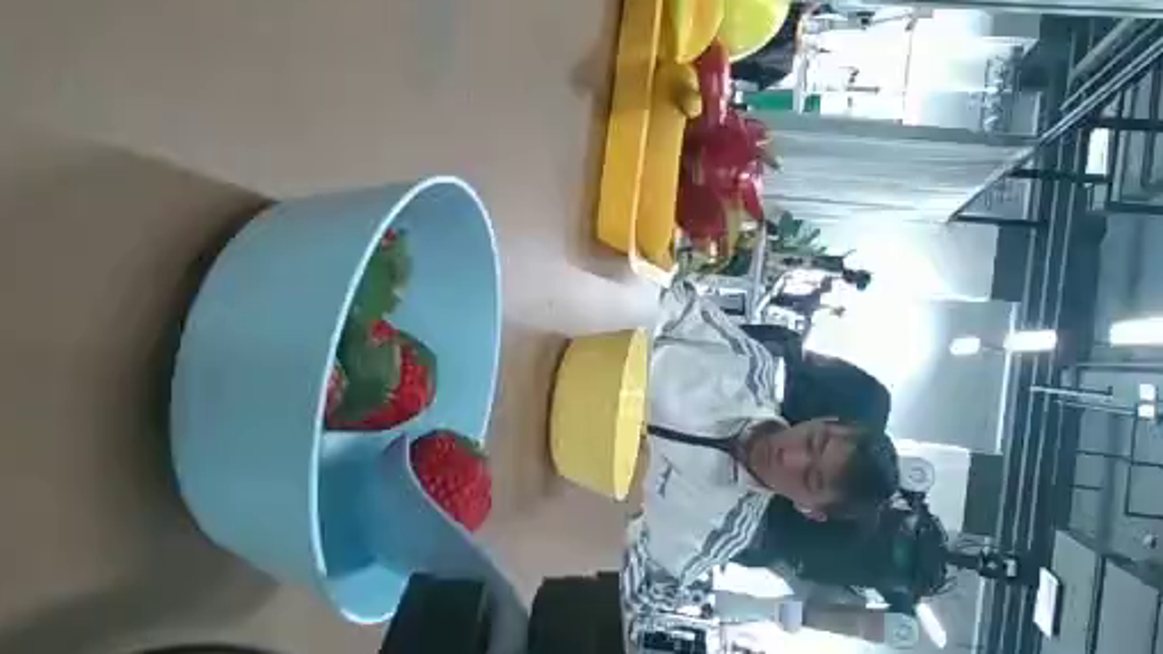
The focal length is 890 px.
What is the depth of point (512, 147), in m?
0.443
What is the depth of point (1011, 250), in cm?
610.6
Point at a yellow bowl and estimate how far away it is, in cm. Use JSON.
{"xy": [597, 415], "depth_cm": 55.7}
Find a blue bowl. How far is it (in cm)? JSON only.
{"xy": [277, 488], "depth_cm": 18.7}
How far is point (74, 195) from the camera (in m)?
0.175
